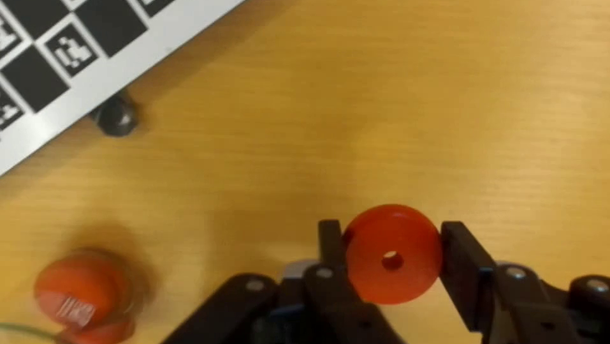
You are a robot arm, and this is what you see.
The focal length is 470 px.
The surface at [544, 290] and the red token near [393, 235] are 0.054 m apart.
The surface at [343, 176] and the surface at [457, 295] are 0.087 m apart.
The surface at [378, 0] and the surface at [514, 29] are 0.057 m apart.
The surface at [5, 19] and the surface at [356, 240] are 0.152 m apart.
The scene depth at the red token near [393, 235] is 0.162 m.
Along the camera's viewing axis, the surface at [544, 290] is 0.117 m out.
